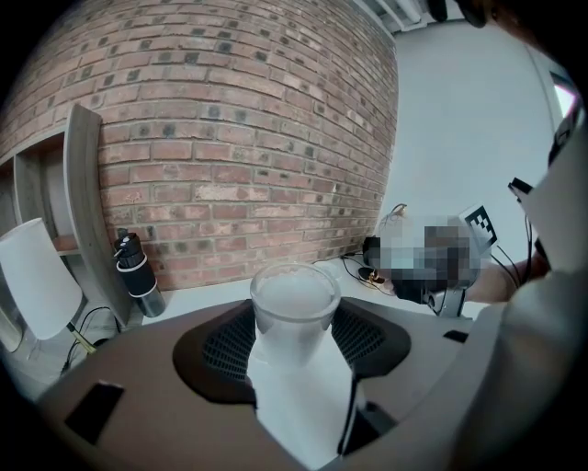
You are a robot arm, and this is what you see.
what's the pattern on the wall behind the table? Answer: It's reddish brick with pale mortar lines and scattered dark patches.
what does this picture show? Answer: A wide-angle view of a gripper holding a translucent cup, with a brick wall, a bottle and a white lampshade behind it.
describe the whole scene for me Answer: A gripper with dark ribbed fingers has a translucent cup between them in the foreground. Behind it are a light surface, a brick wall, a dark and silver bottle, a white lampshade and a grey wooden shelf on the left. On the right there's a pale wall, some cables, a black-and-white patterned marker and a pixelated area.
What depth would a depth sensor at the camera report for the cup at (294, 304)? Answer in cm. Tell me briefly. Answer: 7.7 centimeters, roughly.
